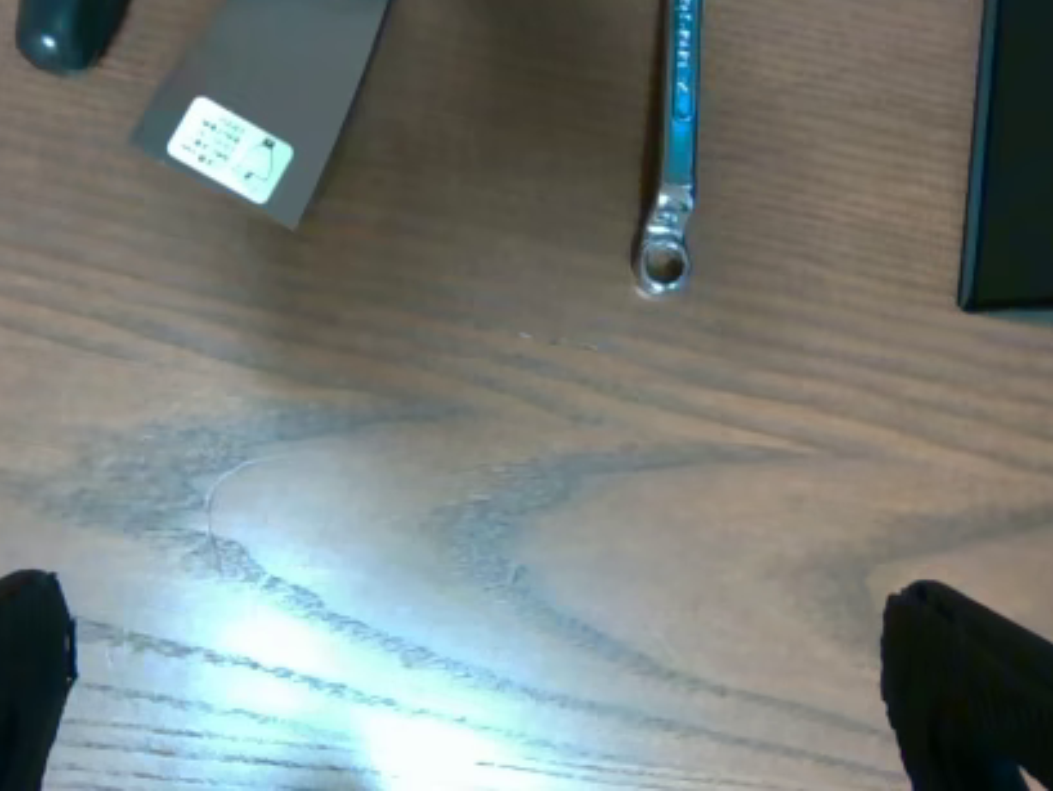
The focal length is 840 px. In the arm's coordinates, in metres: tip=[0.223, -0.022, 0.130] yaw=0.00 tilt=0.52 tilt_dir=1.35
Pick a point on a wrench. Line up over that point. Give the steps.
Wrench: at (665, 258)
Where the gripper would land: (416, 472)
Error right in the image ≈ 0.071 m
Error up in the image ≈ 0.062 m
Image right, in the arm's axes = (cos(yaw), sin(yaw)) = (cos(0.00), sin(0.00)) = (1.000, 0.000)
Image up, in the arm's axes = (-sin(yaw), cos(yaw)) = (0.000, 1.000)
Move = error right × image right + error up × image up = 0.071 × (1.000, 0.000) + 0.062 × (0.000, 1.000) = (0.071, 0.062) m
New position = tip + move = (0.223, -0.022) + (0.071, 0.062) = (0.294, 0.040) m
Distance to move = √(0.071² + 0.062²) = 0.094 m
Lined up before the move (within 0.02 m)? 0.094 ≥ 0.02, so no
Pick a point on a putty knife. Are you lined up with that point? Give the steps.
Putty knife: at (248, 112)
Where the gripper would land: (416, 472)
Error right in the image ≈ -0.047 m
Error up in the image ≈ 0.098 m
Image right, in the arm's axes = (cos(yaw), sin(yaw)) = (cos(0.00), sin(0.00)) = (1.000, 0.000)
Image up, in the arm's axes = (-sin(yaw), cos(yaw)) = (0.000, 1.000)
Move = error right × image right + error up × image up = -0.047 × (1.000, 0.000) + 0.098 × (0.000, 1.000) = (-0.047, 0.098) m
New position = tip + move = (0.223, -0.022) + (-0.047, 0.098) = (0.176, 0.076) m
Distance to move = √((-0.047)² + 0.098²) = 0.109 m
Lined up (within 0.02 m)? 0.109 ≥ 0.02, so no
